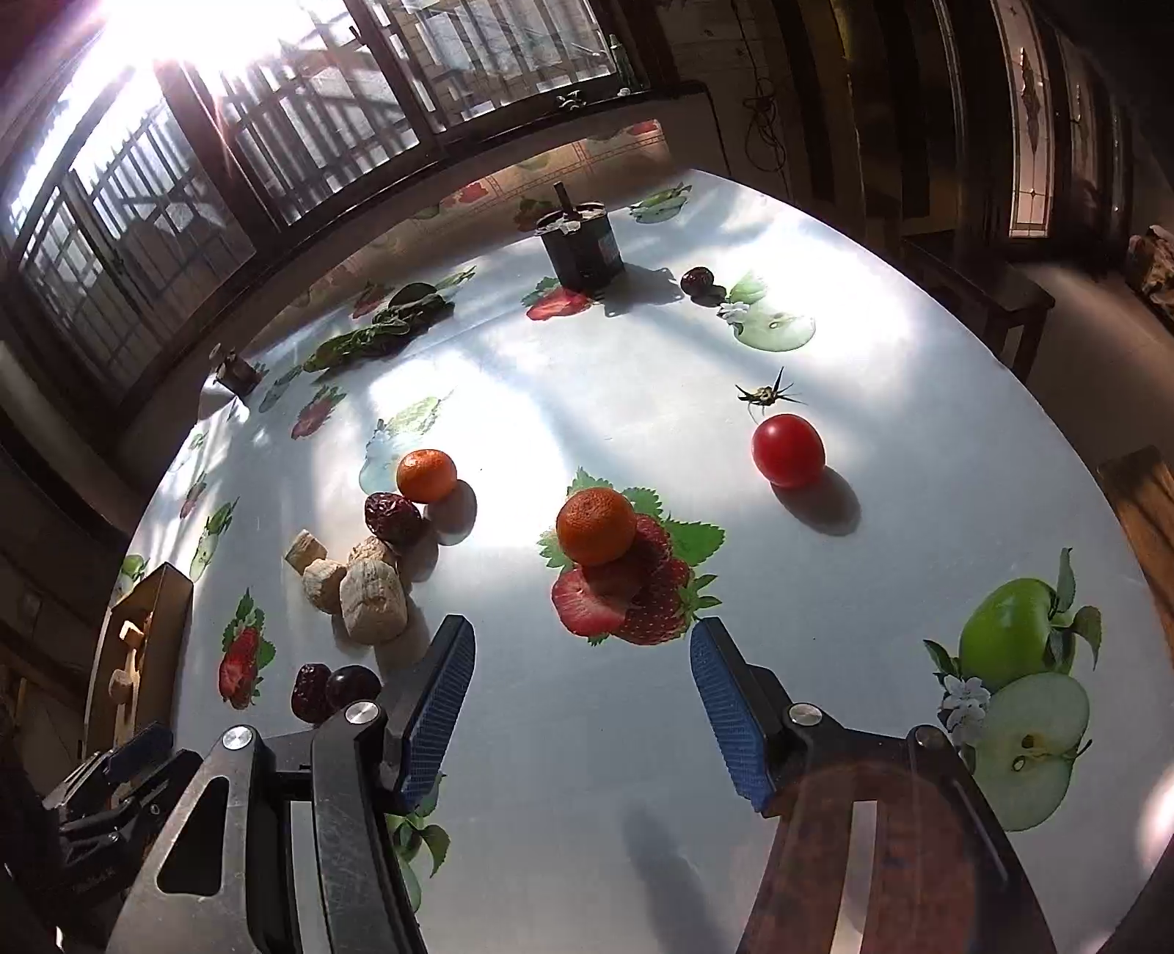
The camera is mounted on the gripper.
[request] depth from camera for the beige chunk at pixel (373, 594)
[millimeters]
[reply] 184 mm, roughly.
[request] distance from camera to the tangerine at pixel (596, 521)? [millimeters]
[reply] Around 170 mm.
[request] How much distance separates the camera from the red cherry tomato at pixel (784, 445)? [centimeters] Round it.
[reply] Depth: 16 cm.
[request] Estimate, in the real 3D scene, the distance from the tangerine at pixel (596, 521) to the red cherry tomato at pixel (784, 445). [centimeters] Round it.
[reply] Approximately 8 cm.
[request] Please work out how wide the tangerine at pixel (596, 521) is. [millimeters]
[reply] Around 31 mm, I'd say.
